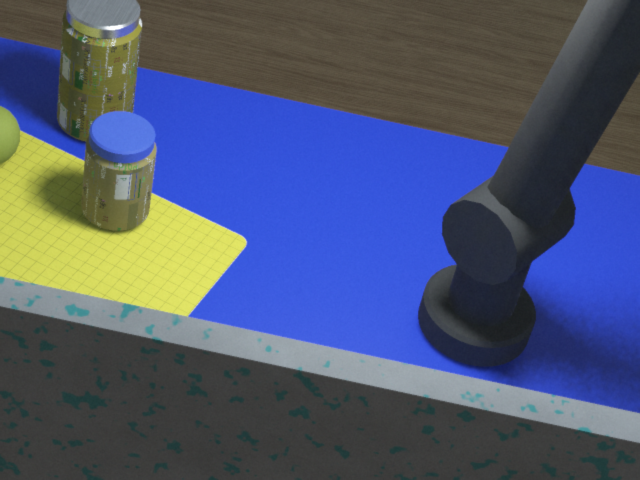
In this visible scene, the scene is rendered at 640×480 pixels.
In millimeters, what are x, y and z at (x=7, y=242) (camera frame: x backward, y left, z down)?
(-1455, 301, 2)

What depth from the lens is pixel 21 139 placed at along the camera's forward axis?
156.3 cm

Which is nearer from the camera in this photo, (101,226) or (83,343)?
(83,343)

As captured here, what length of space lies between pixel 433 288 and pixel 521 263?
0.138m

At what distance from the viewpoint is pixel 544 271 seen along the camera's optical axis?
1.550m

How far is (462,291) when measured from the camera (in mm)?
1416

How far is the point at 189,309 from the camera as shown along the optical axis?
1.432 m

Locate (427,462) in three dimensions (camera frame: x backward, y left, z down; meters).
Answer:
(-0.801, -0.057, 0.118)

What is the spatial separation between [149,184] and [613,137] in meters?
1.871

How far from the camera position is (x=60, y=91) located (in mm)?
1553

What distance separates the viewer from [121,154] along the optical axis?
1.417 m

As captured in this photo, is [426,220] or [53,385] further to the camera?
[426,220]

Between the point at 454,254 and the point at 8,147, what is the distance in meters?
0.460

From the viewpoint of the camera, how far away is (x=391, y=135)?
5.469 ft

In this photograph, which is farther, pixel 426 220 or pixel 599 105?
pixel 426 220

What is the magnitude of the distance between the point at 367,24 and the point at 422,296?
1917mm

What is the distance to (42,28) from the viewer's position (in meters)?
3.109
